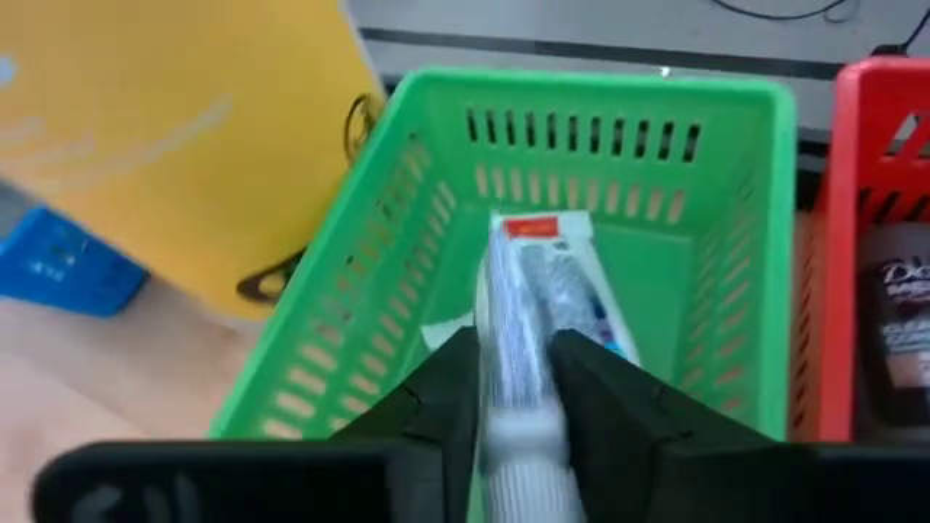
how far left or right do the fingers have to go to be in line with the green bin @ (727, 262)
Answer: 2.4 inches right
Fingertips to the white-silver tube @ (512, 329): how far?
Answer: around 0.4 inches
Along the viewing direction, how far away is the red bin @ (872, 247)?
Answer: around 5.3 inches
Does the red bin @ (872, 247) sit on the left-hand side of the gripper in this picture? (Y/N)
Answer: N
